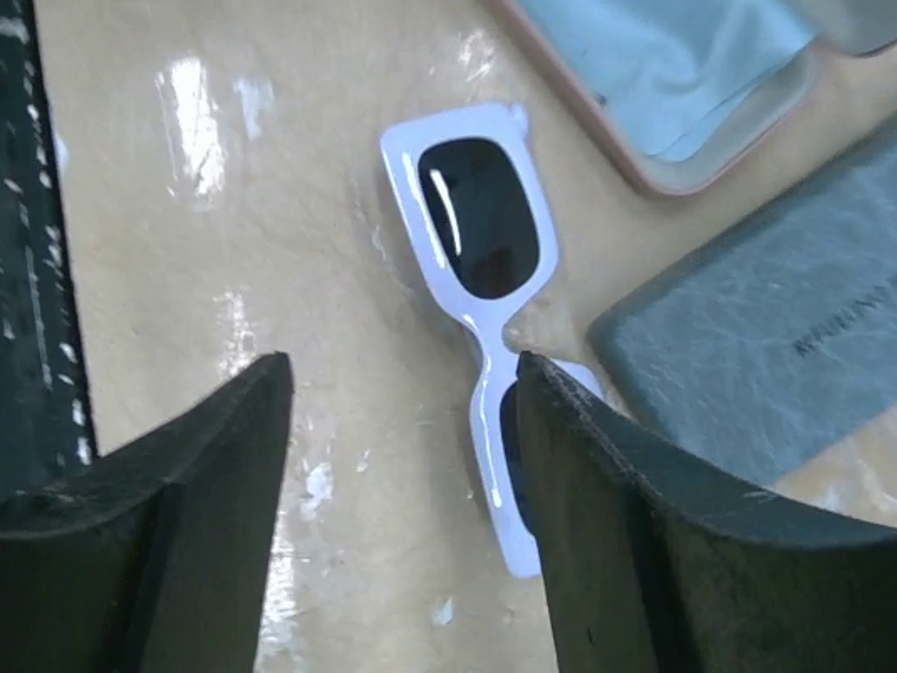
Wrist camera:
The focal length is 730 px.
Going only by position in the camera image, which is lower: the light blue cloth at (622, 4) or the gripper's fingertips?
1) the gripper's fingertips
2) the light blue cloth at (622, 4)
1
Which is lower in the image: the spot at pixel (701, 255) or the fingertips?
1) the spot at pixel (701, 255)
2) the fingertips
2
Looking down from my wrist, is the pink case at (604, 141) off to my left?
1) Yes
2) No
2
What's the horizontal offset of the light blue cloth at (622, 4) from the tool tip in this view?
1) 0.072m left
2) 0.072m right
2
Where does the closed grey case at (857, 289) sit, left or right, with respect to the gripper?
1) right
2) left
1
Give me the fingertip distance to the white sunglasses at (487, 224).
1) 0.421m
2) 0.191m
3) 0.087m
3
